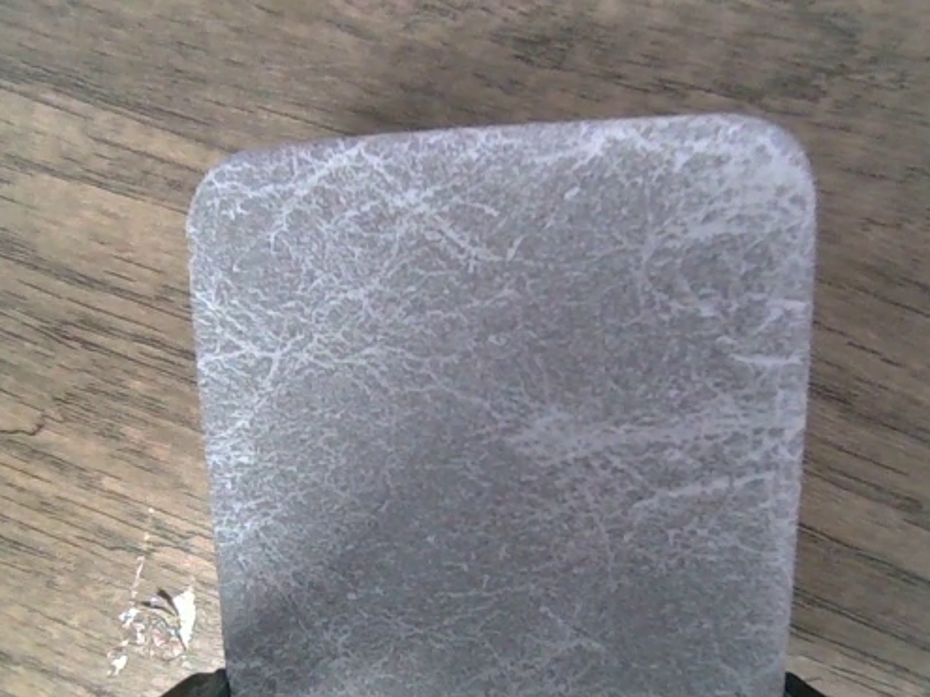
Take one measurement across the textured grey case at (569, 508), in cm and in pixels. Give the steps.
Physical span ≈ 5.9 cm
Endpoints: (213, 508), (797, 508)
Apparent span = 797 − 213 = 584 px
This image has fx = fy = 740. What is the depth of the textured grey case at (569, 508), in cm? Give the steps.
Distance from the camera = focal length × physical span / apparent span = 740 × 5.9 / 584 = 7.5 cm
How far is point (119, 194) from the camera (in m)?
0.115
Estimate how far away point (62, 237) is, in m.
0.119
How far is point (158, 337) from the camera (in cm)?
11.9
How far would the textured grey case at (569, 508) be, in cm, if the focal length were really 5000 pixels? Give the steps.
Distance from the camera = focal length × physical span / apparent span = 5000 × 5.9 / 584 = 50.5 cm
